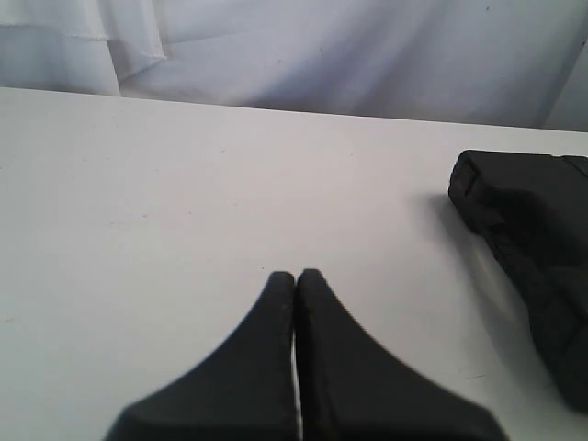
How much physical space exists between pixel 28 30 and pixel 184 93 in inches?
10.44

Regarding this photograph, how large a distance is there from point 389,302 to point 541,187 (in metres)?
0.19

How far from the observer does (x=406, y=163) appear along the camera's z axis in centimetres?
56.6

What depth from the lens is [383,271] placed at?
1.300 feet

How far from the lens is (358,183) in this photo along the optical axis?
0.52 metres

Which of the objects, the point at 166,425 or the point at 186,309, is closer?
the point at 166,425

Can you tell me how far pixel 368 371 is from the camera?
7.0cm

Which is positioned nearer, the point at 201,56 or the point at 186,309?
the point at 186,309

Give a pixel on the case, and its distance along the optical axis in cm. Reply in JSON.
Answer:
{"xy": [538, 220], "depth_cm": 39.4}

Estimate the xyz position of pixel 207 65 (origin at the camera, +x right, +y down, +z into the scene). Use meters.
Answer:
(-0.155, -0.244, 0.825)

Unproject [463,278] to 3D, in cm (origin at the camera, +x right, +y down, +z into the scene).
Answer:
(14.8, 6.8, 39.4)

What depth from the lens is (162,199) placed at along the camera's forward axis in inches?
18.56

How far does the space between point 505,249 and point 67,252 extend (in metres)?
0.38

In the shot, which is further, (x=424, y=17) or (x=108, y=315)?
(x=424, y=17)

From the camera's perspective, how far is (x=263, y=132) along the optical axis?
0.62 meters

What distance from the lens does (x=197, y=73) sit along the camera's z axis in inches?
32.84

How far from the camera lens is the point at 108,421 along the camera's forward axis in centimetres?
27.5

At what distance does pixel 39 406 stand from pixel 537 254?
1.269 feet
